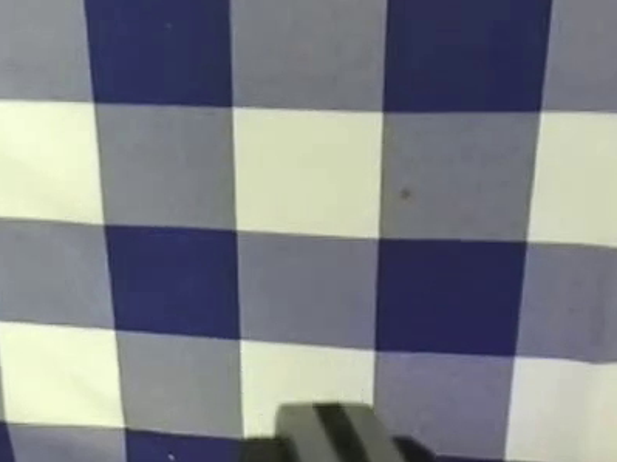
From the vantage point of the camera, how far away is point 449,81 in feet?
1.128

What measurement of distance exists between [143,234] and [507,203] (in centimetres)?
11.3

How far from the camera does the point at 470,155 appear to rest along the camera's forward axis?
1.154 feet

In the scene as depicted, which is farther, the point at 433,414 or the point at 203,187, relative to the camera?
the point at 433,414

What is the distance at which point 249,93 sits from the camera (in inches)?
13.75

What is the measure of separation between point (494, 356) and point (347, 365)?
0.047 meters

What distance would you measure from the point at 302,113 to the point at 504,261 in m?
0.078

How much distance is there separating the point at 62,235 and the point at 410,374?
125 millimetres

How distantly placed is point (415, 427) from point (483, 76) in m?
0.122

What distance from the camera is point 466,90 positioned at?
1.131 ft

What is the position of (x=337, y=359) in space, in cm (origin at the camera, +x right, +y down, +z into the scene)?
(0.9, 4.3, 38.5)

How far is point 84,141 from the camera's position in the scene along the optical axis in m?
0.359

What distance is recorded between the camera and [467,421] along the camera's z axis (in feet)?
1.280

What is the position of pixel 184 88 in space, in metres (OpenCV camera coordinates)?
(-0.038, -0.043, 0.350)

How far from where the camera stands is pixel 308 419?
0.164 m

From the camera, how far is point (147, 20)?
0.343 metres

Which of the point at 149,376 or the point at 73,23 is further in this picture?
the point at 149,376

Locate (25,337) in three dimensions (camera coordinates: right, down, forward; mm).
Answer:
(-100, 37, 390)

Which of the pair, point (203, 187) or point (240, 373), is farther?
point (240, 373)

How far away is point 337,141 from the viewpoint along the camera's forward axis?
0.353 metres

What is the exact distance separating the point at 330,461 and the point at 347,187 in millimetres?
212
